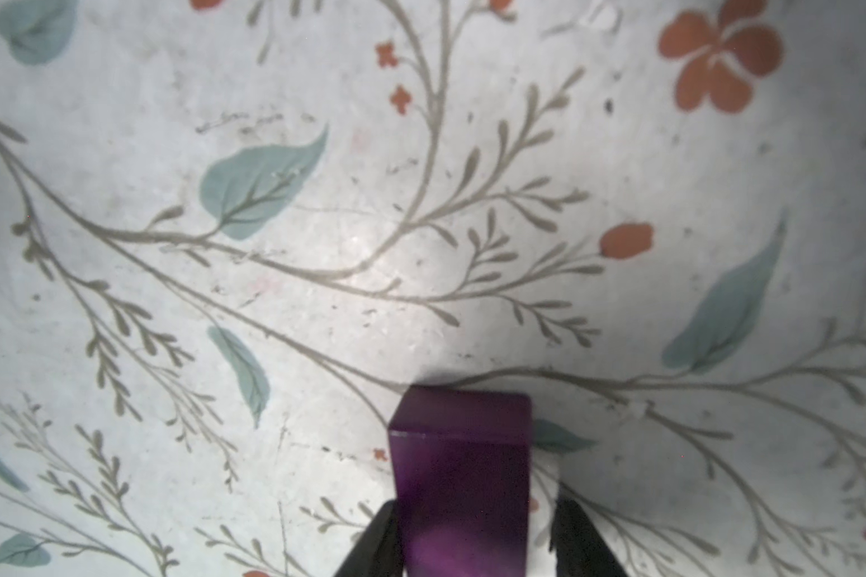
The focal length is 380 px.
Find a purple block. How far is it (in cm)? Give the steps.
Location: (458, 434)
Edge pixels: (397, 509), (528, 513)
Apparent size = sqrt((528 - 397)^2 + (513 - 509)^2) = 131 px
Actual size: about 2.8 cm
Depth = focal length * actual size / apparent size = 380 * 2.8 / 131 = 8.1 cm
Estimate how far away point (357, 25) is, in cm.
6.2
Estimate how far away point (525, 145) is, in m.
0.066
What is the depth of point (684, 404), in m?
0.080
